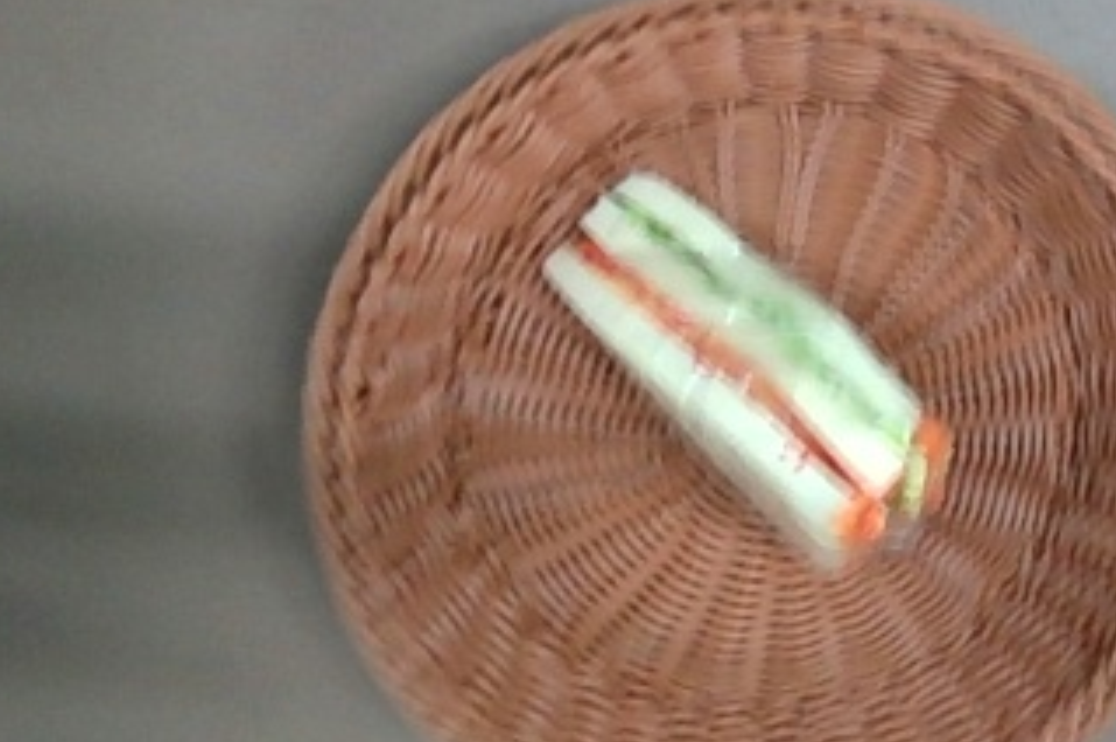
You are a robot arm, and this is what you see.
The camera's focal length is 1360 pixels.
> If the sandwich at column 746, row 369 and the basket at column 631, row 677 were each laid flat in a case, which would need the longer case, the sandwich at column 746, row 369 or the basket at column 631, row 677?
the basket
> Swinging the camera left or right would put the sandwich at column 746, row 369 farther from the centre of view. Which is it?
left
